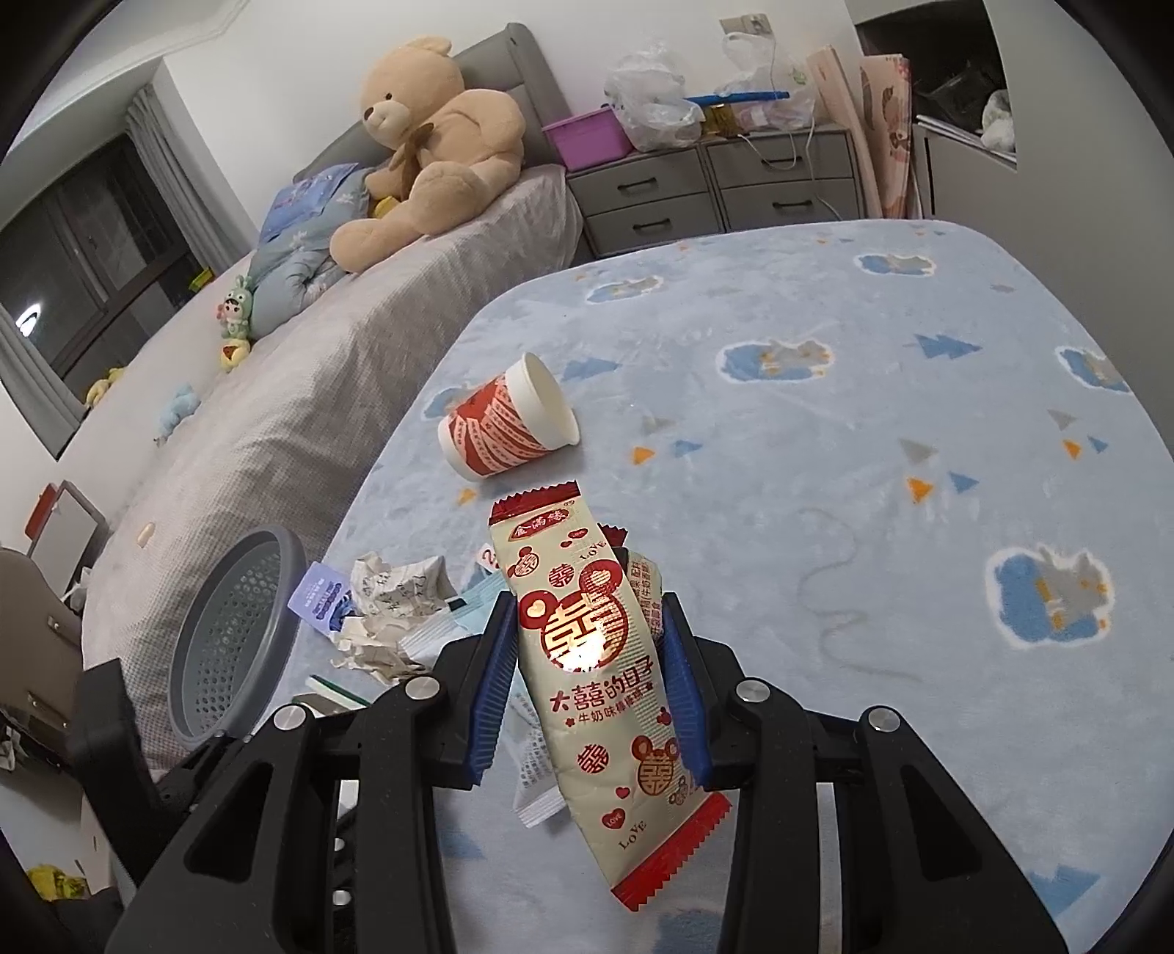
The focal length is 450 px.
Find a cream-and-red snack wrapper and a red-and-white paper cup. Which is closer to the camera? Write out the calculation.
Cream-and-red snack wrapper: pixel (588, 664), depth ≈ 10.2 cm
Red-and-white paper cup: pixel (515, 419), depth ≈ 27.6 cm
Comparison: 10.2 < 27.6
Closer to the camera: cream-and-red snack wrapper
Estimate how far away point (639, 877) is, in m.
0.081
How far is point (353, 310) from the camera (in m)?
0.696
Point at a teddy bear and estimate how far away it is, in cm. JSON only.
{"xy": [446, 173], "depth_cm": 83.2}
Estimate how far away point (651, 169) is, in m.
1.143
